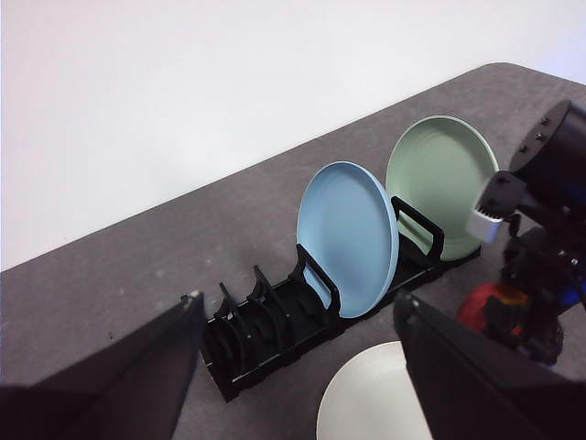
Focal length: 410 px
Tell me the distance from the camera to the rack located at (276,321). No need to be exact. Say it as you would aloud.
fifty-six centimetres
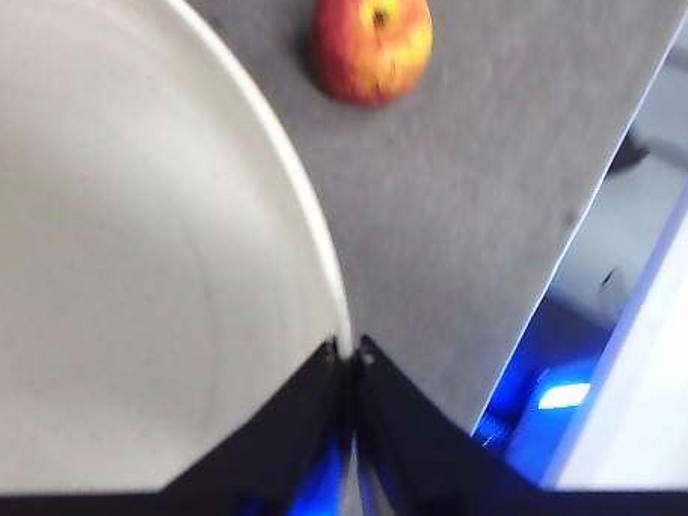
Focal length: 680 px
Tell me the distance from the camera to the spot at (512,221). No need to be exact. Say it as you would aloud.
forty-two centimetres
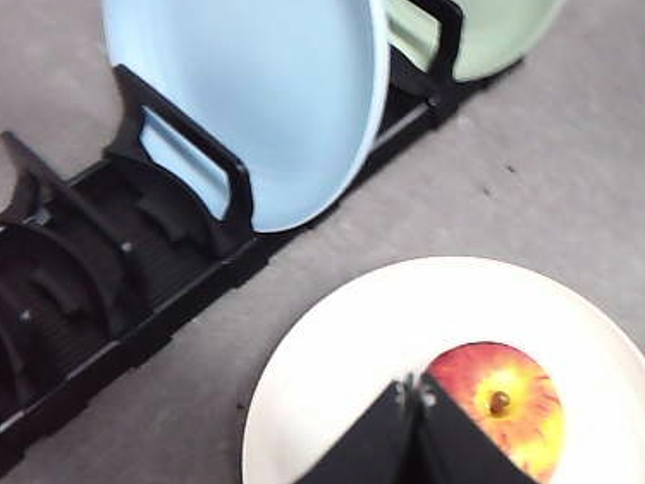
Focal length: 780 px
Tell me the distance from the camera to the spot at (18,338). No need to be exact. Say it as you would aloud.
forty-two centimetres
